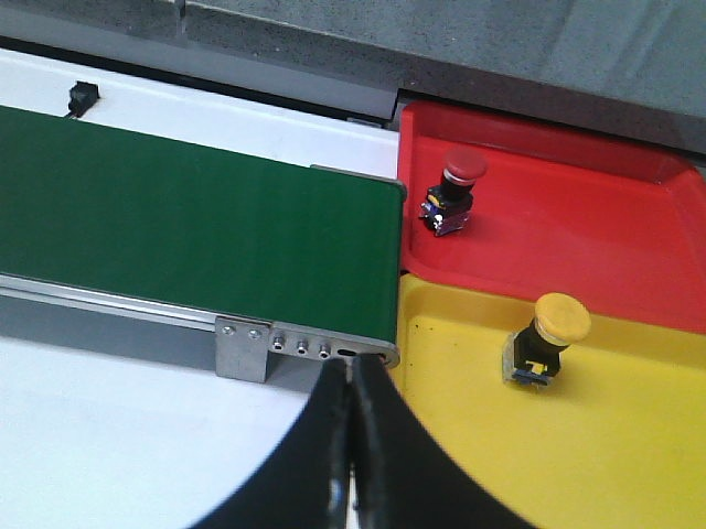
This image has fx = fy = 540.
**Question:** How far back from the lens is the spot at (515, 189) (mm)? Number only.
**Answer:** 564

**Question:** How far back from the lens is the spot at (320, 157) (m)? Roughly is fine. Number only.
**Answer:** 0.55

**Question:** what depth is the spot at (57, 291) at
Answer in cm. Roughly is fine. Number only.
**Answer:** 32

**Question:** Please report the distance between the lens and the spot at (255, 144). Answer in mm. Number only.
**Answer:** 545

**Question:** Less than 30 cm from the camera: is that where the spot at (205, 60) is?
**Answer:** No

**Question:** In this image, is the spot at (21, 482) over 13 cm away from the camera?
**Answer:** Yes

